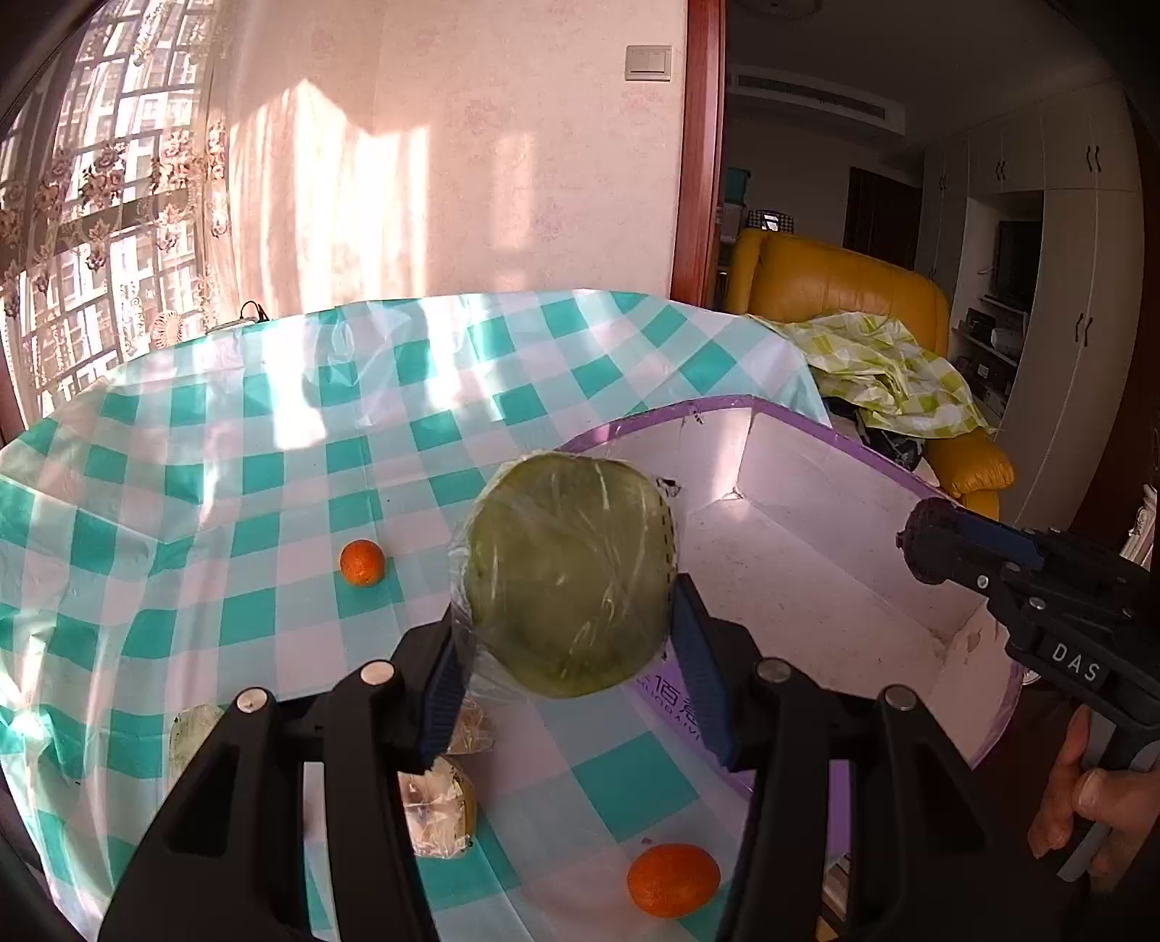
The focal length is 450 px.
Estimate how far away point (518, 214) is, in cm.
82.1
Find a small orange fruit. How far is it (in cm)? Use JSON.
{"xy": [360, 564], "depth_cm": 31.1}
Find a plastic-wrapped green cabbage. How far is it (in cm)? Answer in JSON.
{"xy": [570, 567], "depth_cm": 9.8}
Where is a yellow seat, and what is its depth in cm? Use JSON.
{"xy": [787, 279], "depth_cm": 121.2}
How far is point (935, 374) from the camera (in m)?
0.966
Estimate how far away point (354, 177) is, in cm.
81.7
